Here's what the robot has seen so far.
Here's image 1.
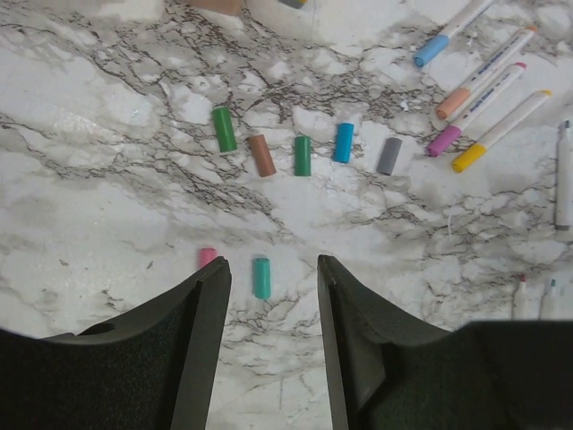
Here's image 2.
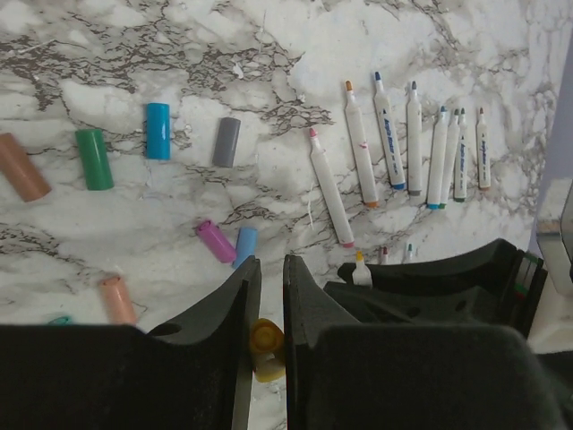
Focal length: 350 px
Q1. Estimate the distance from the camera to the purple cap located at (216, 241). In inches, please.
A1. 8.9

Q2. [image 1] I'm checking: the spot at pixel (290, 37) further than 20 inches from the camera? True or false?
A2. false

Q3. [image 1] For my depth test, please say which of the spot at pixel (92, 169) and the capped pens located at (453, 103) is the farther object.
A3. capped pens located at (453, 103)

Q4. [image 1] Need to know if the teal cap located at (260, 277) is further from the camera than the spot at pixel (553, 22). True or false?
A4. false

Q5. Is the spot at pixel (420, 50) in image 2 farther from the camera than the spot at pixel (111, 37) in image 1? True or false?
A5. true

